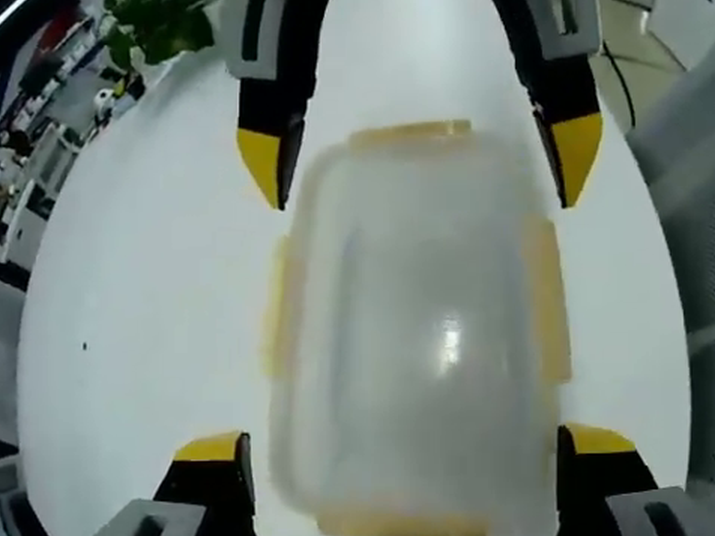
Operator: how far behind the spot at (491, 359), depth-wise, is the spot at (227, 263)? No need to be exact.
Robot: Roughly 8 cm farther from the camera.
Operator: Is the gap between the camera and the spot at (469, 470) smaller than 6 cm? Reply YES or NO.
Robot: NO
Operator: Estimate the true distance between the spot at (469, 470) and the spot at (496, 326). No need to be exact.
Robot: About 8 cm.
